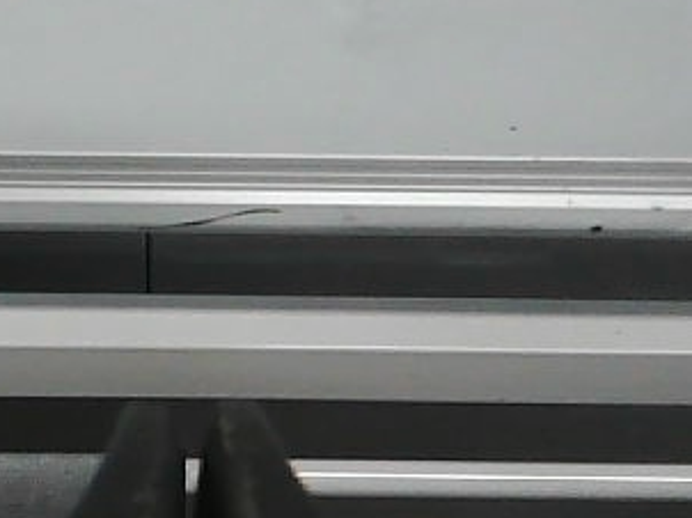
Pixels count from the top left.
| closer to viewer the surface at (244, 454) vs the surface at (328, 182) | The surface at (244, 454). |
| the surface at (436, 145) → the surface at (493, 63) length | 1 inch. |
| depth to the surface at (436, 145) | 10 inches. |
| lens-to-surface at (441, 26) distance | 9 inches. |
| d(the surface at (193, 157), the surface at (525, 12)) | 3 inches. |
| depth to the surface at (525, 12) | 9 inches. |
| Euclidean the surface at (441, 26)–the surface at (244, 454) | 6 inches. |
